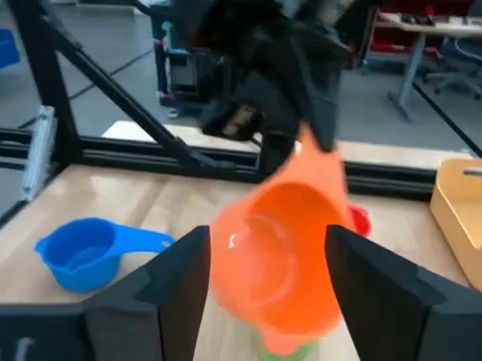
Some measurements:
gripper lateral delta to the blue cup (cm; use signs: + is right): -19.5
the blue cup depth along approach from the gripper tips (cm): 23.6
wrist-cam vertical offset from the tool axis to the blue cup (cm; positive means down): 15.5
